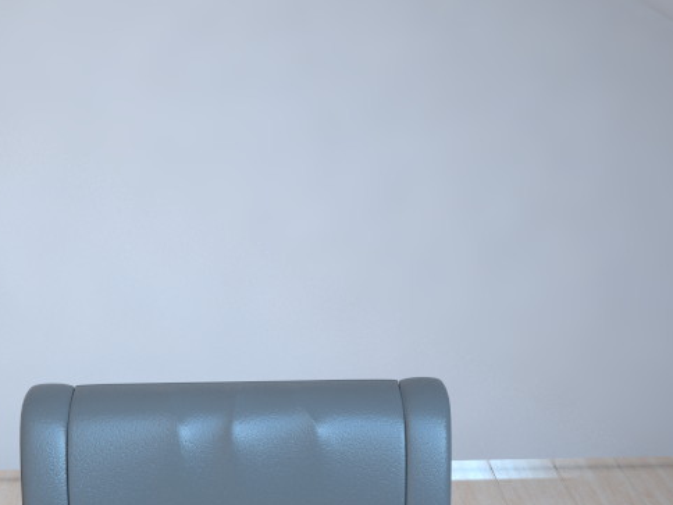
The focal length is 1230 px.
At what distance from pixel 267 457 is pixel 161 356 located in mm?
2506

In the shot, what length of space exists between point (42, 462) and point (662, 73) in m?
3.01

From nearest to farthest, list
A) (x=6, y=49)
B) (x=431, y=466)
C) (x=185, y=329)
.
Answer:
(x=431, y=466)
(x=6, y=49)
(x=185, y=329)

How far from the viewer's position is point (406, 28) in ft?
14.0

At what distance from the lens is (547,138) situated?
4397 mm

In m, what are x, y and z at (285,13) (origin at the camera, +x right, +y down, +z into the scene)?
(-0.17, -0.81, 4.22)

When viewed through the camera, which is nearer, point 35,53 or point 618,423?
point 35,53

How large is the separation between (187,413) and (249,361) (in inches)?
97.4

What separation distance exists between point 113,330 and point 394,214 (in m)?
1.10

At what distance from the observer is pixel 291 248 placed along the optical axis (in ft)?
14.6

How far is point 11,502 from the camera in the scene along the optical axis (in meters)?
4.41

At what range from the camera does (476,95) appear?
4337 millimetres

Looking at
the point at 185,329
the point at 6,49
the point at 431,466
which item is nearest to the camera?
the point at 431,466

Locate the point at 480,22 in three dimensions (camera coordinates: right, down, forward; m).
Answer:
(0.49, -0.78, 4.27)

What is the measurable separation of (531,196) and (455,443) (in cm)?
98

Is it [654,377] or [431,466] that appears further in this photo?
[654,377]

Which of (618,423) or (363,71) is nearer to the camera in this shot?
(363,71)

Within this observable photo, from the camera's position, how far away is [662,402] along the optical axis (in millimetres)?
4696

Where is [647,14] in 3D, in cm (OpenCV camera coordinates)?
(107, -81, 431)

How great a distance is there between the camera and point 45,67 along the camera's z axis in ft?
13.8

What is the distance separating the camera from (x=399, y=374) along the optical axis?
15.1ft

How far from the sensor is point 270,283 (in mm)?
4465

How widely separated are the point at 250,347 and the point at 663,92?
1.73 meters
